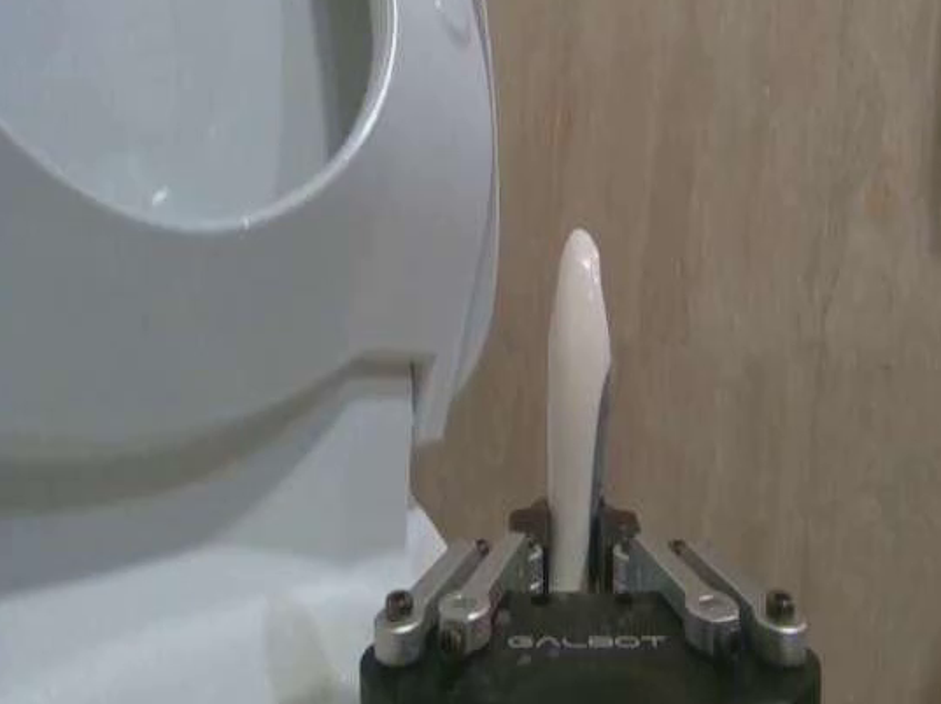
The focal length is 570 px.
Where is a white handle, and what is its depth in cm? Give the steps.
Location: (577, 328)
Edge pixels: (547, 410), (600, 411)
Size in the image = √((600 - 547)² + (411 - 410)²) = 53 px
Actual size ≈ 1.8 cm
Distance from the camera = focal length × actual size / size in the image = 570 × 1.8 / 53 = 19.4 cm
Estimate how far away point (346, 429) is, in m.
0.300
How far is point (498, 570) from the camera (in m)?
0.144
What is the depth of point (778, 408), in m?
0.561
